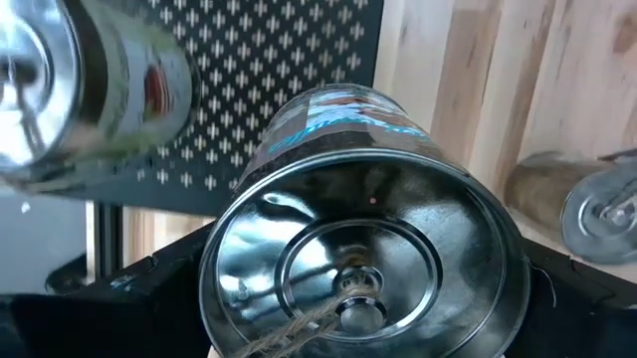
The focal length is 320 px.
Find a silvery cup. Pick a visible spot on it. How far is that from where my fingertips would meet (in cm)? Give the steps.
Where the fingertips would meet: pixel (350, 239), depth ~ 11.0 cm
Silvery cup: pixel (363, 224), depth ~ 7.1 cm
Forward = object depth - fingertip depth = 7.1 - 11.0 = -3.9 cm
Right of the fingertips ~ -0.1 cm
Down from the fingertips ~ -1.0 cm
Distance = sqrt(forward**2 + right**2 + down**2) = sqrt((-3.9)**2 + (-0.1)**2 + (-1.0)**2) = 4.0 cm
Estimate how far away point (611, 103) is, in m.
0.294
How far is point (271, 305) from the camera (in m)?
0.076
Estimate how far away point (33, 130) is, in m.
0.112
